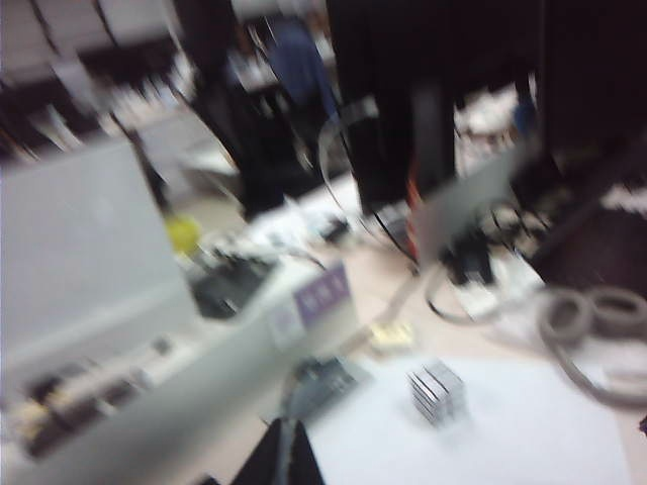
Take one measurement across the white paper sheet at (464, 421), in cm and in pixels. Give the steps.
Actual span ~ 42.2 cm
Endpoints: (317, 421), (614, 421)
Span in pixels = 614 - 317 = 297 px
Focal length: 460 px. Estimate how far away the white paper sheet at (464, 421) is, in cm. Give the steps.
Depth = focal length * actual span / span in pixels = 460 * 42.2 / 297 = 65.4 cm
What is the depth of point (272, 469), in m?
0.082
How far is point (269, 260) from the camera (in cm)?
94.2
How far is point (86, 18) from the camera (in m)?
4.935
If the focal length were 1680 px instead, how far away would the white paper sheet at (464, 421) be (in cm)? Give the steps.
Depth = focal length * actual span / span in pixels = 1680 * 42.2 / 297 = 238.7 cm
